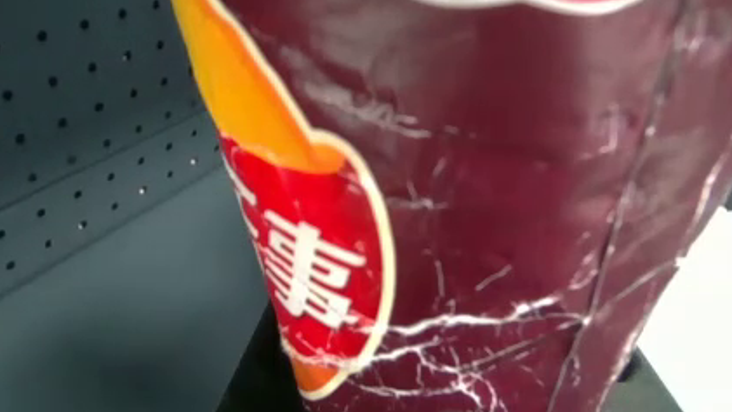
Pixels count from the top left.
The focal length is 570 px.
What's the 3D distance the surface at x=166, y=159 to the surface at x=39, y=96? about 10.6 centimeters
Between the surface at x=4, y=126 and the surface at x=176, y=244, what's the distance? about 12.5 centimeters
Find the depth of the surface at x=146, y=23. about 36.9 centimeters
